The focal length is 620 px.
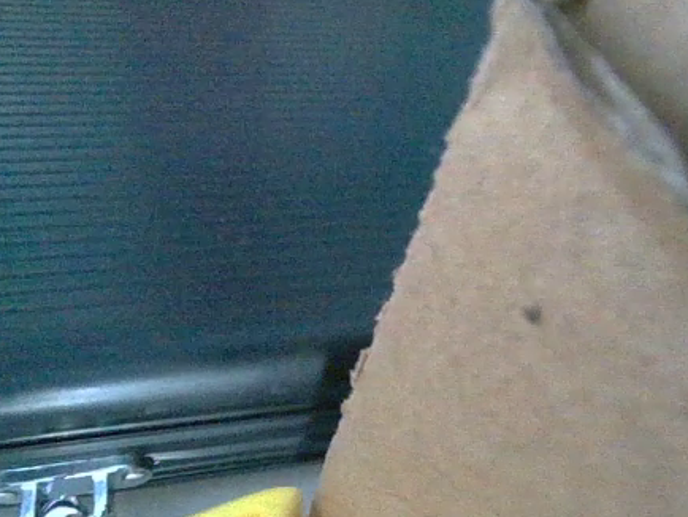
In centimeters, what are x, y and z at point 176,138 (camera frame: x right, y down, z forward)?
(-4.5, -3.2, 17.1)

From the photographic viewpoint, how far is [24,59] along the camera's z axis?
0.615ft

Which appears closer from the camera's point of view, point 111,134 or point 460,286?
point 460,286

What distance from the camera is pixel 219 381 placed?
13.0 centimetres

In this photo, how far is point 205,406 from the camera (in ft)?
0.436

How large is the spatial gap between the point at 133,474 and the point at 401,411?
9.4 cm

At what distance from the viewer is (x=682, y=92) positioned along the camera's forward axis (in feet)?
0.199

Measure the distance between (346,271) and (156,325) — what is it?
1.73 inches

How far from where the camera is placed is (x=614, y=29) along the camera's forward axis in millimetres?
64

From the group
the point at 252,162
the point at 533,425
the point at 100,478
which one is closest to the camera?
the point at 533,425

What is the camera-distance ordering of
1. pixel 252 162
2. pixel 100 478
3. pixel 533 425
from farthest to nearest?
pixel 252 162, pixel 100 478, pixel 533 425

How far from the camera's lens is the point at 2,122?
6.61 inches

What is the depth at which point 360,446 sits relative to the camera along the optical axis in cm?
8.0

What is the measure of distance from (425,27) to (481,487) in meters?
0.195

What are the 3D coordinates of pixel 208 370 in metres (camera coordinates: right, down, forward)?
(-0.028, 0.023, 0.129)

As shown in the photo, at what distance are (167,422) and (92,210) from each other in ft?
0.177

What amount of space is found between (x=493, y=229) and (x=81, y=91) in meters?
0.153

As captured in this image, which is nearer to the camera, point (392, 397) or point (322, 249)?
point (392, 397)

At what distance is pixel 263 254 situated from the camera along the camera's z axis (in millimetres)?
146

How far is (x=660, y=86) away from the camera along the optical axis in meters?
0.062

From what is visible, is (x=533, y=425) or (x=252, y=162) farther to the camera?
(x=252, y=162)

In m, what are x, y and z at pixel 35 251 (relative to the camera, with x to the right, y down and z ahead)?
(-0.069, -0.001, 0.140)

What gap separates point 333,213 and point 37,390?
0.254 ft
